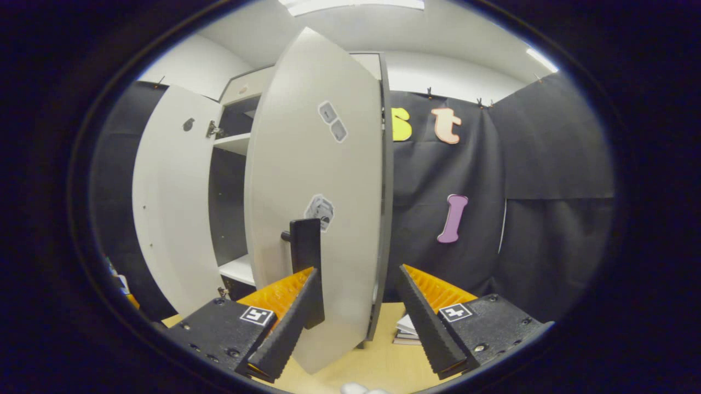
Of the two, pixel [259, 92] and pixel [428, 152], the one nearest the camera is pixel [259, 92].
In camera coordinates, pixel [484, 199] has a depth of 786 millimetres.
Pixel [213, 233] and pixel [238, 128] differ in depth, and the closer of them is pixel [213, 233].
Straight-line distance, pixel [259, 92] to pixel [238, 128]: 196 millimetres.
